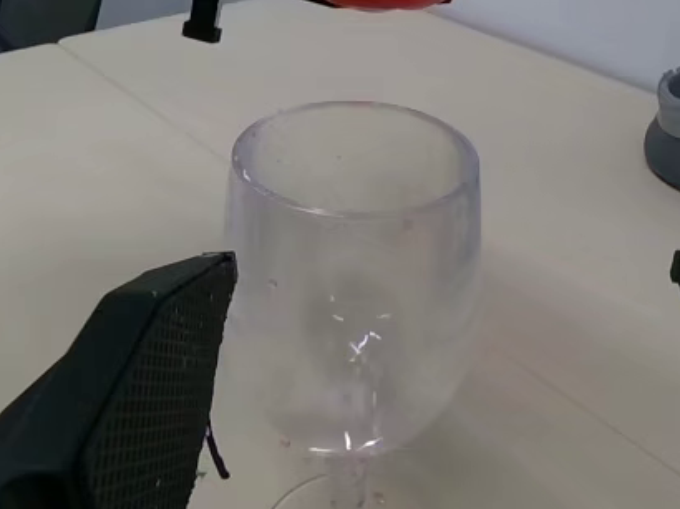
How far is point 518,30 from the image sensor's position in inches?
27.41

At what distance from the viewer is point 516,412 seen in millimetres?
304

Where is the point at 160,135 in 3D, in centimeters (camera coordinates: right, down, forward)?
(-13.8, -9.3, 51.3)

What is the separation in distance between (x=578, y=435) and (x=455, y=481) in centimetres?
6.3

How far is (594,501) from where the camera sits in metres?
0.266

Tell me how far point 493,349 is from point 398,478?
0.091m

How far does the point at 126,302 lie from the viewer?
78mm

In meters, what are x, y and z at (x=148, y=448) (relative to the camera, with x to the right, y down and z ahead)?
(-0.020, 0.021, 0.072)

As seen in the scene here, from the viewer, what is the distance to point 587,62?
2.112 feet

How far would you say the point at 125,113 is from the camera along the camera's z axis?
1.783 feet

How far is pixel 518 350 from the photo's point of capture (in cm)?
33.4

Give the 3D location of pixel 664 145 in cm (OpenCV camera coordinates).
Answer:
(24.0, -8.0, 45.7)

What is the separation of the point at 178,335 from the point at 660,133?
474mm

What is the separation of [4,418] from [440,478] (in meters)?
0.238

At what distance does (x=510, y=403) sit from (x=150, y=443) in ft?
0.854

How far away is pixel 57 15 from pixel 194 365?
3.118ft

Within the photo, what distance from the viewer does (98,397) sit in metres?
0.065

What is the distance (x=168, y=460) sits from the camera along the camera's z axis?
0.255 feet
